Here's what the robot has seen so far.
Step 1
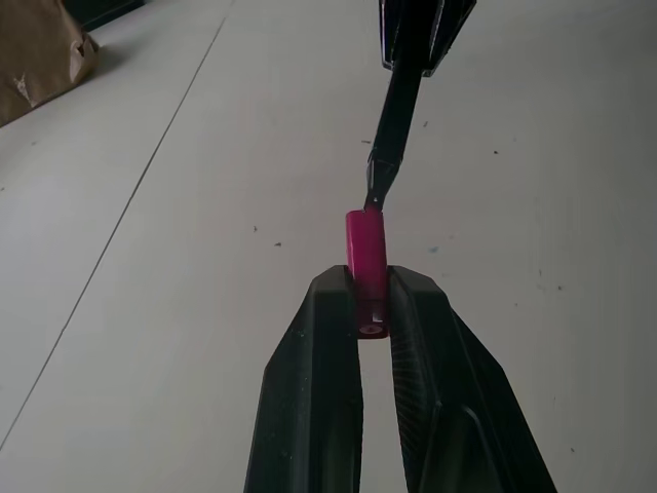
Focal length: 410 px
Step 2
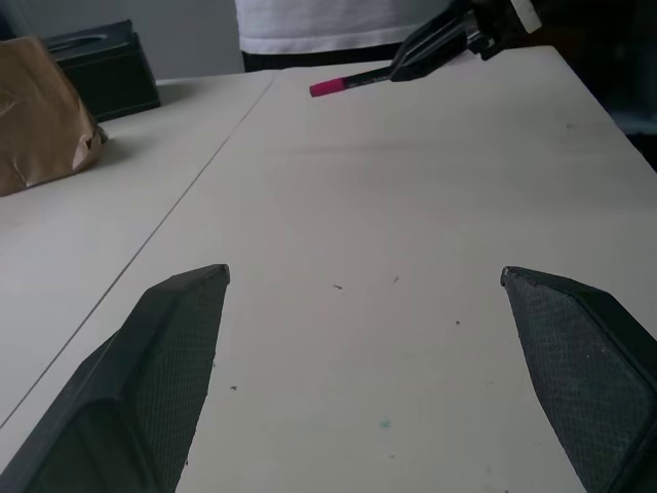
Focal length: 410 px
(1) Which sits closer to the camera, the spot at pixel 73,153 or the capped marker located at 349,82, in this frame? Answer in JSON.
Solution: {"result": "capped marker located at 349,82"}
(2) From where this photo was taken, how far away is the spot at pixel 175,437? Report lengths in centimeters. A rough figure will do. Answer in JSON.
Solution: {"result_cm": 7}
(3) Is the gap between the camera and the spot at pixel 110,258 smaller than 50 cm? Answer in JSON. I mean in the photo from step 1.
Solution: {"result": true}
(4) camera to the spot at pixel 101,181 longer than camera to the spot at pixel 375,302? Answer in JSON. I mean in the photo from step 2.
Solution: {"result": true}
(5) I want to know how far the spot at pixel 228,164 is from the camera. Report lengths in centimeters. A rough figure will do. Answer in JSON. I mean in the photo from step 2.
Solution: {"result_cm": 36}
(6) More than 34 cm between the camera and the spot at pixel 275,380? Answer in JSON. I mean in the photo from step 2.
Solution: {"result": false}
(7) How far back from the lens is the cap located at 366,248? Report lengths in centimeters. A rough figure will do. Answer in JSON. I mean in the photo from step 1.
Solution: {"result_cm": 10}
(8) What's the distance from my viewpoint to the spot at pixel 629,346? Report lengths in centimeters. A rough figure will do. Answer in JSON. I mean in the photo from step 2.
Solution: {"result_cm": 6}
